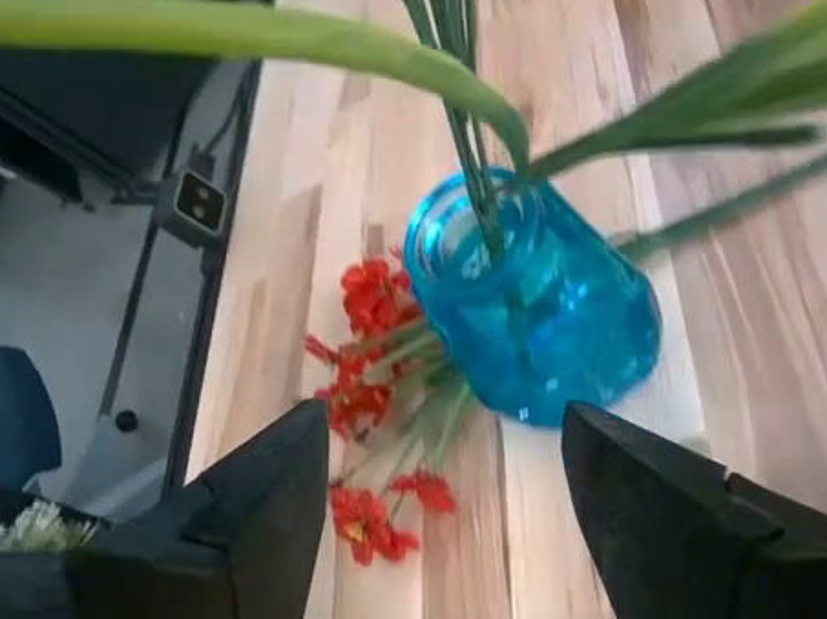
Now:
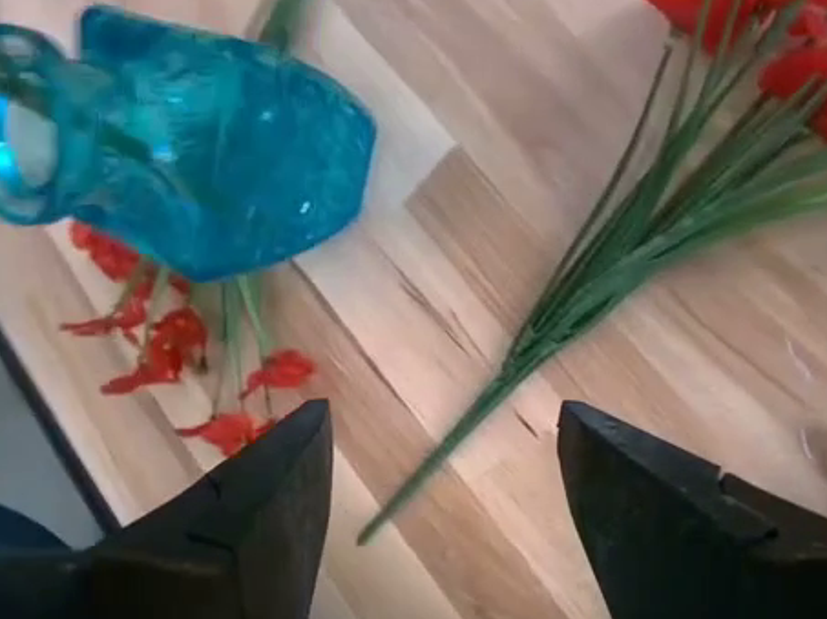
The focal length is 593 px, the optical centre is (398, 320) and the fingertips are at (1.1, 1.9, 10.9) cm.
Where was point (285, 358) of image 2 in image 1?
[437, 484]
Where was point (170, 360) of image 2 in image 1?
[340, 412]
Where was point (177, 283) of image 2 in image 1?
[396, 366]
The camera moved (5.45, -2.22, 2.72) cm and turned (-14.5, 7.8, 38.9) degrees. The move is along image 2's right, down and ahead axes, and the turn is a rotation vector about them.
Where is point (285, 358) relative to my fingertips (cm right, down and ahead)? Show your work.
Same point in image 1: (437, 484)
Lens distortion: small
Without the rotation = (437, 484) rotated by (14.5, -7.8, -38.9) degrees = (404, 308)
Disparity in x = 404 - 285 = 119 px
Pixels from centre = 404 - 398 = 6 px
Depth = (focal length * move right - pixels from centre * move ahead) / disparity = (593 * 5.45 - 6 * 2.72) / 119 = (3231.85 - 16.32) / 119 = 3215.53 / 119 = 27.0 cm
Right of the camera = (x - centre x) * depth / focal length = (285 - 398) * 27.0 / 593 = -5.1 cm
Down from the camera = (y - centre y) * depth / focal length = (358 - 320) * 27.0 / 593 = 1.7 cm
From the fingertips = (right, down, depth) - fingertips = (-5.1, 1.7, 27.0) - (1.1, 1.9, 10.9) = (-6.2, -0.2, 16.1) cm
Between the fingers? no
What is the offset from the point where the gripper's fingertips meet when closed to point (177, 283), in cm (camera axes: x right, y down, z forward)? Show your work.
Same point in image 1: (396, 366)
Lens distortion: small
Without the rotation = (396, 366) rotated by (14.5, -7.8, -38.9) degrees = (300, 244)
Disparity in x = 300 - 177 = 123 px
Pixels from centre = 300 - 398 = -98 px
Depth = (focal length * move right - pixels from centre * move ahead) / disparity = (593 * 5.45 - (-98) * 2.72) / 123 = (3231.85 - (-266.56)) / 123 = 3498.41 / 123 = 28.4 cm
Right of the camera = (x - centre x) * depth / focal length = (177 - 398) * 28.4 / 593 = -10.6 cm
Down from the camera = (y - centre y) * depth / focal length = (283 - 320) * 28.4 / 593 = -1.8 cm
From the fingertips = (right, down, depth) - fingertips = (-10.6, -1.8, 28.4) - (1.1, 1.9, 10.9) = (-11.7, -3.7, 17.5) cm
Between the fingers? no
